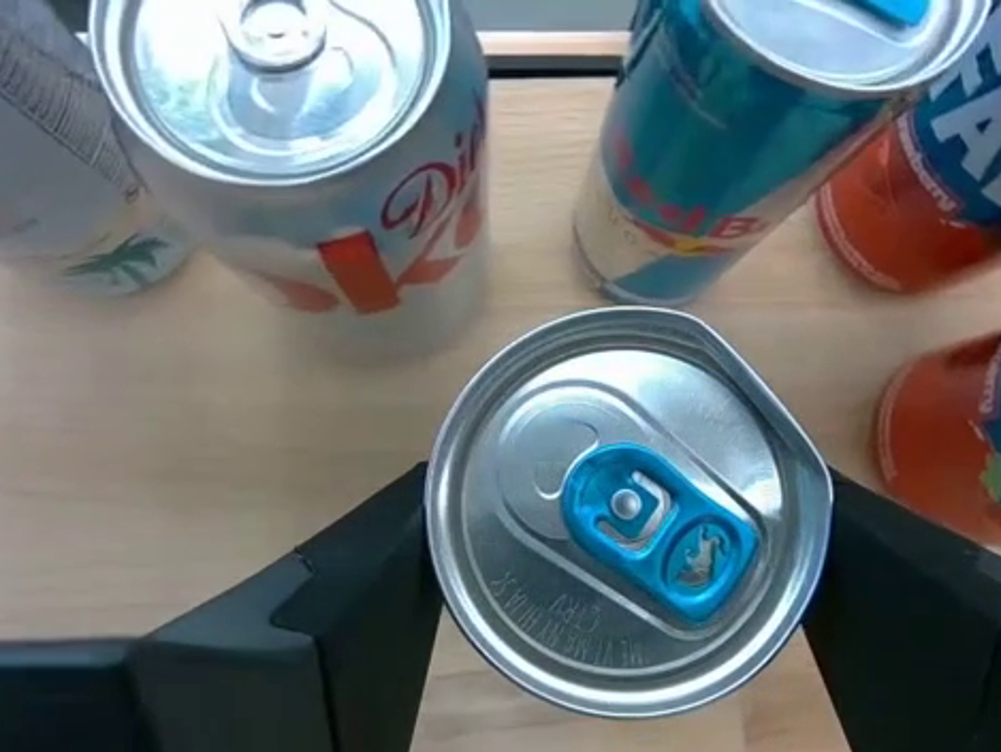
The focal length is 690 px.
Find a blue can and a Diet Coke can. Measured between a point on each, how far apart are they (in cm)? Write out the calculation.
Blue can: at (765, 82), depth ≈ 10.7 cm
Diet Coke can: at (299, 105), depth ≈ 10.5 cm
Gap across the image ≈ 7.2 cm
Depth gap = 10.7 - 10.5 = 0.2 cm
Total distance = √(gap across the image² + depth gap²) = √(7.2² + 0.2²) = 7.2 cm
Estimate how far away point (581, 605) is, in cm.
8.6
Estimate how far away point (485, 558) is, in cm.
8.7
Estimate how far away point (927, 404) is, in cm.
20.1
